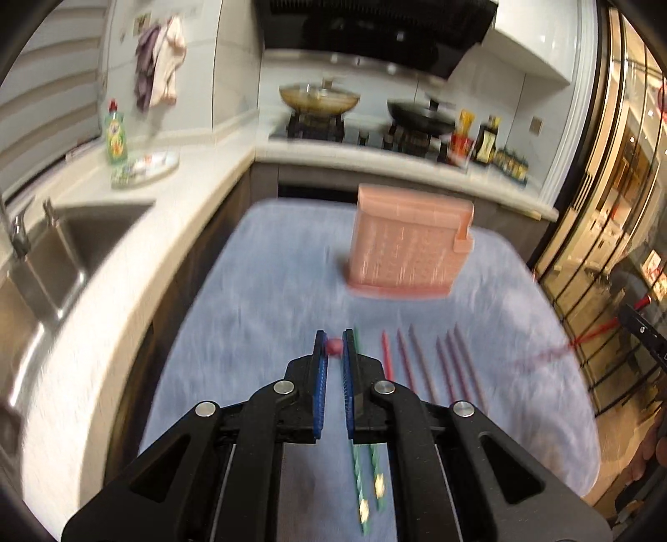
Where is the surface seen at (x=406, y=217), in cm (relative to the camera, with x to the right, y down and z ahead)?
(8.9, -6.6, 30.5)

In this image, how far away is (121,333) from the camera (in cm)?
20.1

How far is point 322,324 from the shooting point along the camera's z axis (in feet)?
1.123

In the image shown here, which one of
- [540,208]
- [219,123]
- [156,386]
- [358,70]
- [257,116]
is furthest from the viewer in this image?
[257,116]

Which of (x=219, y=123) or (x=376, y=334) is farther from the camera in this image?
(x=219, y=123)

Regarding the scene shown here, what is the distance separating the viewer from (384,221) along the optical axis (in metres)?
0.313

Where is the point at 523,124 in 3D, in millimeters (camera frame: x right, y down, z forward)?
(1082, -837, 988)

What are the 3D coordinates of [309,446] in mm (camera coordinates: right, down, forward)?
(-26, 183, 220)

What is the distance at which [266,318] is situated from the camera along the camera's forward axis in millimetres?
338

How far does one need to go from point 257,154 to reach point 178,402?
702 mm

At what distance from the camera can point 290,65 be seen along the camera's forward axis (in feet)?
3.075

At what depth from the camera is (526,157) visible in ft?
3.328

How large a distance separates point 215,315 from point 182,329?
0.174ft

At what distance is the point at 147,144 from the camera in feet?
2.049

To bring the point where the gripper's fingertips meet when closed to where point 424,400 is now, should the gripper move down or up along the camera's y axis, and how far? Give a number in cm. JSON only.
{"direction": "down", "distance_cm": 12.4}

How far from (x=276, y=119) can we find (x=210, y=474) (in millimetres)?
1322

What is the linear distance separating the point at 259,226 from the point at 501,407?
0.529 m

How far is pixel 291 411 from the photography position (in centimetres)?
6.7

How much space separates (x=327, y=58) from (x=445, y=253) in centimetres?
111.7

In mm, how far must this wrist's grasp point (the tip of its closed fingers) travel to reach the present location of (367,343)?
213

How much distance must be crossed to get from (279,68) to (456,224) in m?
1.198

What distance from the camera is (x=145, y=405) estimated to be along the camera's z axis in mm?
238

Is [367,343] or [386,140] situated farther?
[386,140]

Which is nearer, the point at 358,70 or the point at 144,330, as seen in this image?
the point at 144,330

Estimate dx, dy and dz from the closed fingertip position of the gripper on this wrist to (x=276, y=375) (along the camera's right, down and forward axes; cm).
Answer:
(-6.8, 8.9, 14.8)

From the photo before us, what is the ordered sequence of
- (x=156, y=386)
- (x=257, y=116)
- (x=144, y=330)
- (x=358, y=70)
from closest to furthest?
(x=144, y=330)
(x=156, y=386)
(x=358, y=70)
(x=257, y=116)

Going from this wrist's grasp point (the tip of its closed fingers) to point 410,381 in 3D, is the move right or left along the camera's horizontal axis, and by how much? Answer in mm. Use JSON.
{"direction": "right", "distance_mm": 95}
